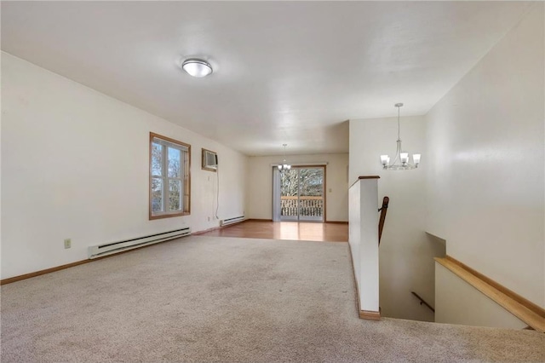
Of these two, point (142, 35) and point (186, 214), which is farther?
point (186, 214)

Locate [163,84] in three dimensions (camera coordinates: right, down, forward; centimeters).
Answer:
(-147, -129, 336)

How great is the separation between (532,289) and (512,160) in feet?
3.47

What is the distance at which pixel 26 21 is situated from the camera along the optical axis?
2.11 meters

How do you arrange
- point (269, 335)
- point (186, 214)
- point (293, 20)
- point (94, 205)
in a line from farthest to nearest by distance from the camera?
point (186, 214), point (94, 205), point (293, 20), point (269, 335)

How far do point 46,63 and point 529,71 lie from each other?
4.72 meters

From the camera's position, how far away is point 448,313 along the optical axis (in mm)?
3322

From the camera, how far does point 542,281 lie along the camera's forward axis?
1.87m

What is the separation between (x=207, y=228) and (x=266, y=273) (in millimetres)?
3895

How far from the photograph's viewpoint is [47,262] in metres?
2.99

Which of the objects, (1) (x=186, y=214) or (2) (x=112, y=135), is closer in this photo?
(2) (x=112, y=135)

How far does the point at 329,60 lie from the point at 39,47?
295cm

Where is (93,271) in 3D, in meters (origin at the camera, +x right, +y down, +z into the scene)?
(-2.19, 1.10, 3.06)

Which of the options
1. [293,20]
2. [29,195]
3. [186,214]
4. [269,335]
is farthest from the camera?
[186,214]

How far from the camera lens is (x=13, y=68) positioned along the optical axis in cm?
269

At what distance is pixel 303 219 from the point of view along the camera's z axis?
9.36 metres

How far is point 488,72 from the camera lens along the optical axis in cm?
259

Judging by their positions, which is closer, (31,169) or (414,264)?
(31,169)

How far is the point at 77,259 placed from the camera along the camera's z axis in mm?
3318

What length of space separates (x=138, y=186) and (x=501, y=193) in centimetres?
488

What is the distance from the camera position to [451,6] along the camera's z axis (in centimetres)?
191

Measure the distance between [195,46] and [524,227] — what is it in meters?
3.31

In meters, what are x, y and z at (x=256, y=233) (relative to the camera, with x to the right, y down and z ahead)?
(-0.40, 1.32, 6.41)
